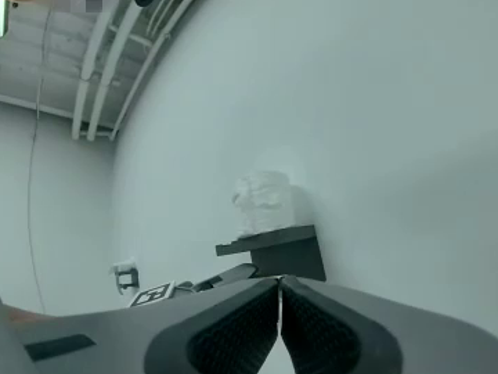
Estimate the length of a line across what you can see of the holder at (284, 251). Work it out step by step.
Physical size ~ 18.6 cm
Opposite edges: (216, 252), (320, 252)
Size in the image = 320 - 216 = 104 px
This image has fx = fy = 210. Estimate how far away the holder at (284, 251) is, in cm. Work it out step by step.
Distance = focal length * physical size / size in the image = 210 * 18.6 / 104 = 37.6 cm
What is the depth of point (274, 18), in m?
0.54
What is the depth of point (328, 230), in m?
0.34
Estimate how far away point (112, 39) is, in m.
1.23
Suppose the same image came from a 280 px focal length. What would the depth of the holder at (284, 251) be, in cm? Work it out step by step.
Distance = focal length * physical size / size in the image = 280 * 18.6 / 104 = 50.1 cm
